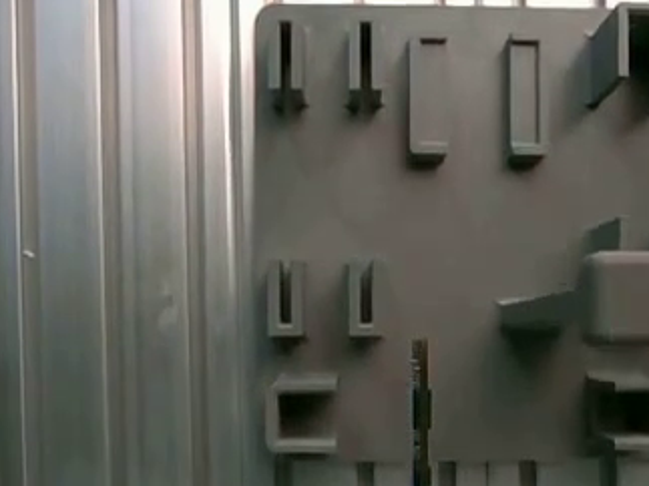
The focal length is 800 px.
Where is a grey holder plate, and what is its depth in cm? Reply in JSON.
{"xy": [443, 179], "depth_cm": 37.7}
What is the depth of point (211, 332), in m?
0.380
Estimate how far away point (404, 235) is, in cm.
37.7
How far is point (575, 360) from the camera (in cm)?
38.0
